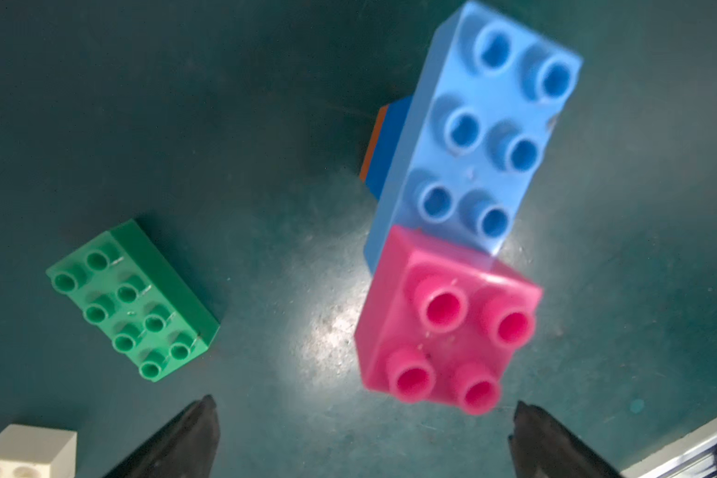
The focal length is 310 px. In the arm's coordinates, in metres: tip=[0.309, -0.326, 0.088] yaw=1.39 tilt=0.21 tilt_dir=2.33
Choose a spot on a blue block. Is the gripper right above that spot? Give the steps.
Blue block: pixel (498, 78)
Where the gripper would land: (349, 306)
Offset right in the picture ≈ 0.030 m
Offset up in the picture ≈ 0.090 m
Picture right, in the arm's axes = (cos(yaw), sin(yaw)) = (cos(1.39), sin(1.39)) = (0.180, 0.984)
Picture up, in the arm's axes = (-sin(yaw), cos(yaw)) = (-0.984, 0.180)
Move = offset right × picture right + offset up × picture up = 0.030 × (0.180, 0.984) + 0.090 × (-0.984, 0.180) = (-0.083, 0.046) m
Goal = tip + move = (0.309, -0.326) + (-0.083, 0.046) = (0.226, -0.280) m
Length of the move = √((-0.083)² + 0.046²) = 0.095 m
Lined up (within 0.02 m)? 0.095 ≥ 0.02, so no
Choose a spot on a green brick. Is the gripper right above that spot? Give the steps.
Green brick: pixel (117, 277)
Where the gripper would land: (349, 306)
Offset right in the picture ≈ -0.097 m
Offset up in the picture ≈ 0.028 m
Picture right, in the arm's axes = (cos(yaw), sin(yaw)) = (cos(1.39), sin(1.39)) = (0.180, 0.984)
Picture up, in the arm's axes = (-sin(yaw), cos(yaw)) = (-0.984, 0.180)
Move = offset right × picture right + offset up × picture up = -0.097 × (0.180, 0.984) + 0.028 × (-0.984, 0.180) = (-0.045, -0.090) m
Goal = tip + move = (0.309, -0.326) + (-0.045, -0.090) = (0.264, -0.416) m
Length of the move = √((-0.045)² + (-0.090)²) = 0.101 m
Lined up (within 0.02 m)? 0.101 ≥ 0.02, so no
